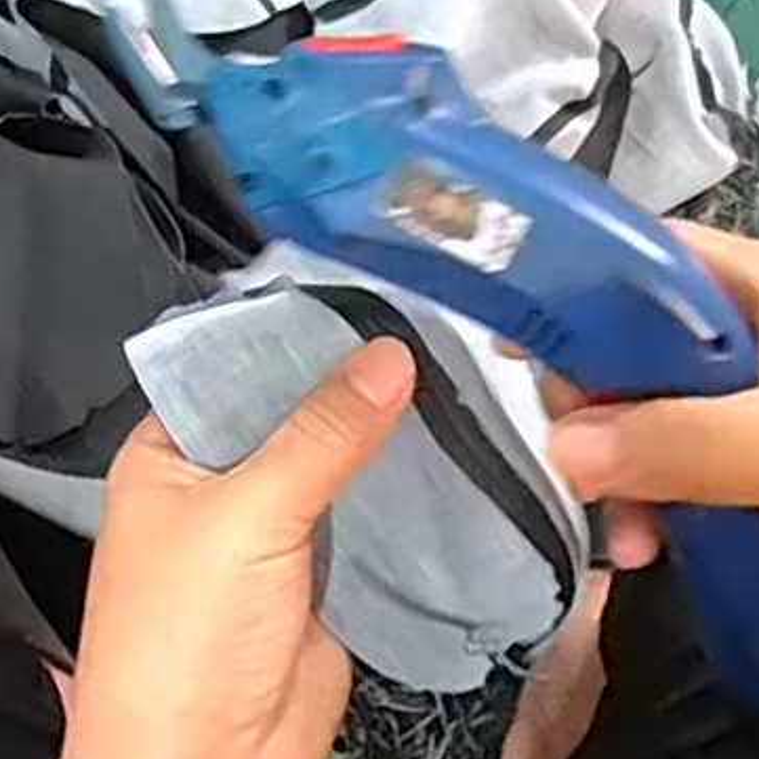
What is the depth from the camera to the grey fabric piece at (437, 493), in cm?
30.0
